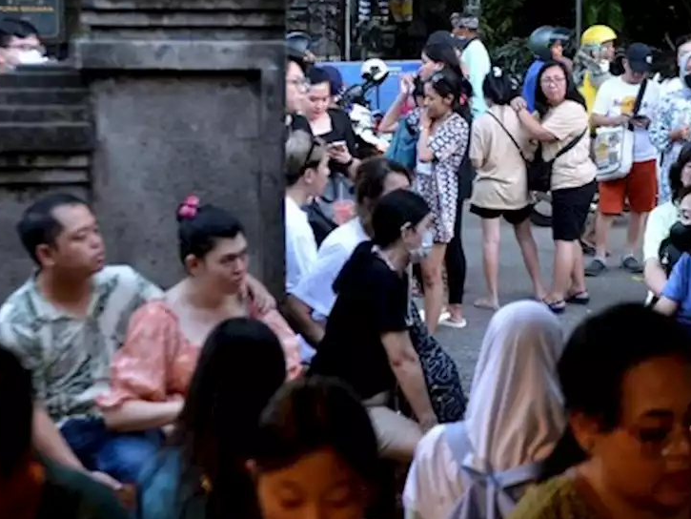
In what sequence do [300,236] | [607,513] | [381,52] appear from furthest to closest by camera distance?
[381,52] → [300,236] → [607,513]

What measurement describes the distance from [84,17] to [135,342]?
1.64m

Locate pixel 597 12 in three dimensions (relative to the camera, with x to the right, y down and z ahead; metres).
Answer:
(3.17, -3.10, 22.95)

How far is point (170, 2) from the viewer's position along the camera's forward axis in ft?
21.8

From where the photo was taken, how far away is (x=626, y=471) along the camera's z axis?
10.6 feet

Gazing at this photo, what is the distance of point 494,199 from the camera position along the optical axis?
11603 millimetres

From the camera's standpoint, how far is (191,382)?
15.2 ft

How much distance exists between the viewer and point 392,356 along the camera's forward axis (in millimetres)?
6238

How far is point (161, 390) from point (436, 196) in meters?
5.91

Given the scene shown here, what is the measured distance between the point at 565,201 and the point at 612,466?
8593 millimetres

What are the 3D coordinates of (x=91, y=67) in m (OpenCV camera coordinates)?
(-0.92, -0.70, 6.65)

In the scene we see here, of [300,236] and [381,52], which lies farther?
[381,52]

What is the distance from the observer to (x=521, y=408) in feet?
14.0

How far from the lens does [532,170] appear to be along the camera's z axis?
38.8 feet

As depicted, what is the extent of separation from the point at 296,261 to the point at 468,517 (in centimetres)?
360

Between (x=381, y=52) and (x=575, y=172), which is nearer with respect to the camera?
(x=575, y=172)

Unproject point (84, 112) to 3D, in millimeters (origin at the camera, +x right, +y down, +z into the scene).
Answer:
(-958, -540, 6713)

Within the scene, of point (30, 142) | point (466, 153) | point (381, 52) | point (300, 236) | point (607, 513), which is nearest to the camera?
point (607, 513)

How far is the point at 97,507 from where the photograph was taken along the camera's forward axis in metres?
3.37

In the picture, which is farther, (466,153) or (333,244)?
(466,153)

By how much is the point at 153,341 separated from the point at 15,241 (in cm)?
129

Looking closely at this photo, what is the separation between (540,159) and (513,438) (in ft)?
25.2

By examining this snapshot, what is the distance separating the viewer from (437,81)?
1118 cm
